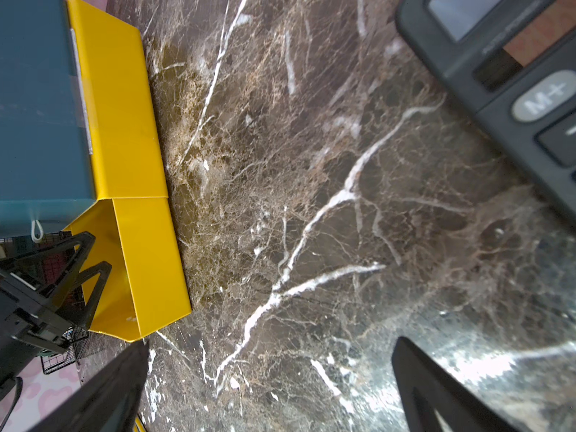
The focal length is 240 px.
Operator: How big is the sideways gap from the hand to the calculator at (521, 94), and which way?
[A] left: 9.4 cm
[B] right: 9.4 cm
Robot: B
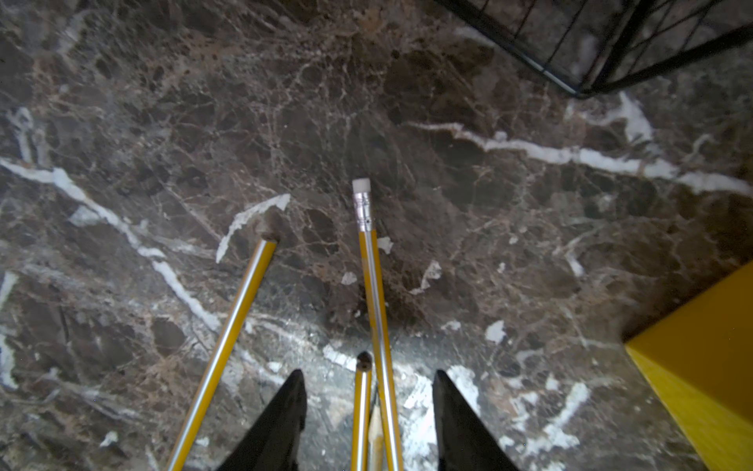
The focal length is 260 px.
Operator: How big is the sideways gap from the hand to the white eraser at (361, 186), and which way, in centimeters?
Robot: Left: 0.3 cm
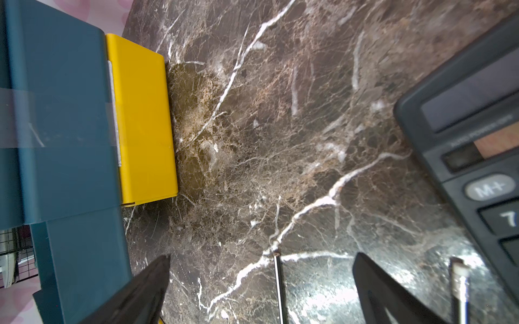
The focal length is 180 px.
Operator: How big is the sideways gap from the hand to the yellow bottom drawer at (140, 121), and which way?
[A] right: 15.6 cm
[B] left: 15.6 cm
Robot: B
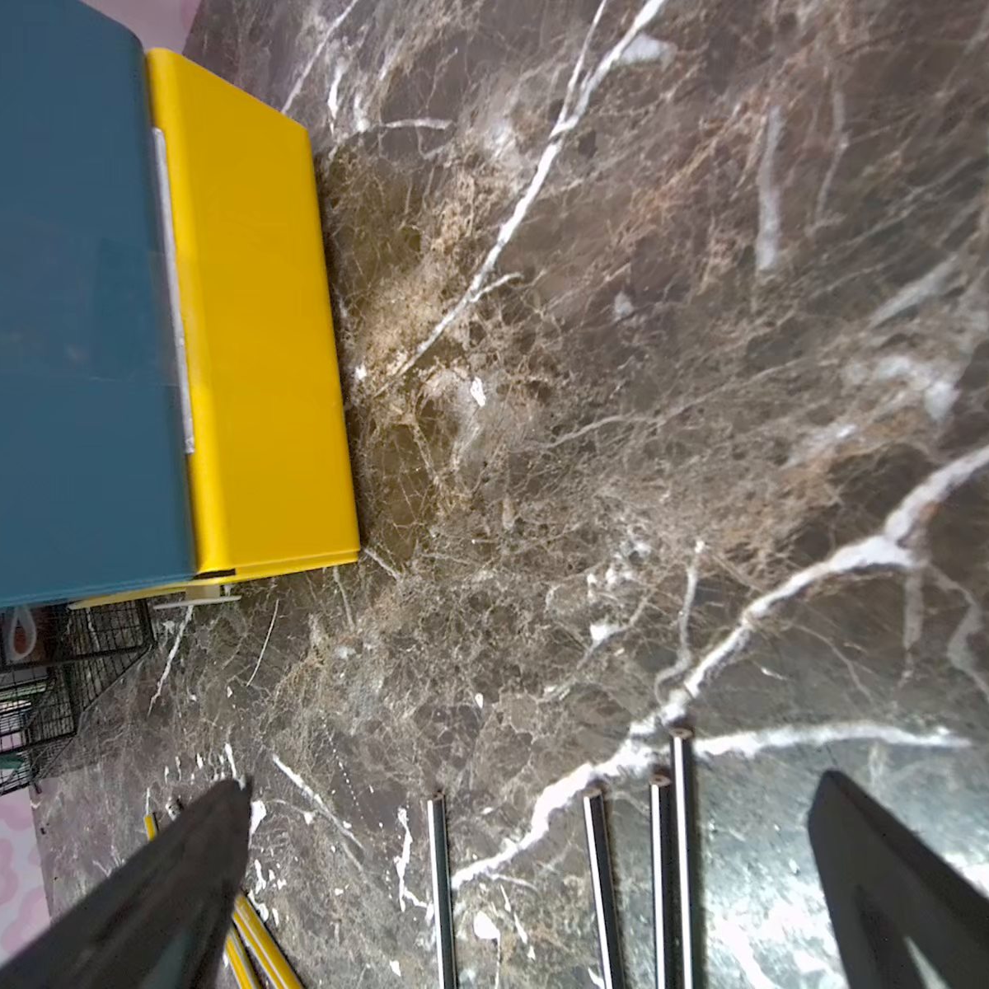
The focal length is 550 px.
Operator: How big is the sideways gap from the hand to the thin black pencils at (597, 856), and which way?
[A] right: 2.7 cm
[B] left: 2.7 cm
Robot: A
